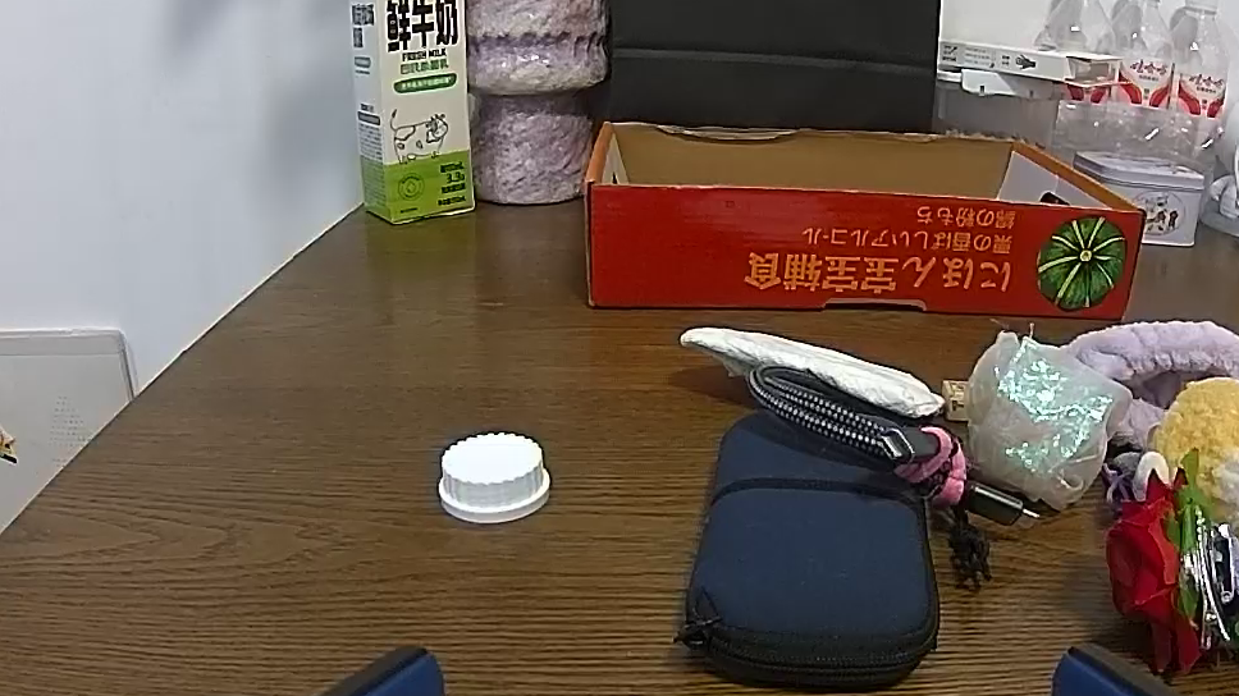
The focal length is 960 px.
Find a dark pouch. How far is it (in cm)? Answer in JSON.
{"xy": [814, 585], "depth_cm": 26.7}
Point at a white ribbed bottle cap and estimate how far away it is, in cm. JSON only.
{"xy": [494, 475], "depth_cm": 32.9}
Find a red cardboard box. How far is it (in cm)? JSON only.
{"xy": [800, 221], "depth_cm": 51.0}
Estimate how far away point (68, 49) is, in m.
0.743
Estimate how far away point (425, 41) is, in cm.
64.3
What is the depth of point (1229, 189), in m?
0.824
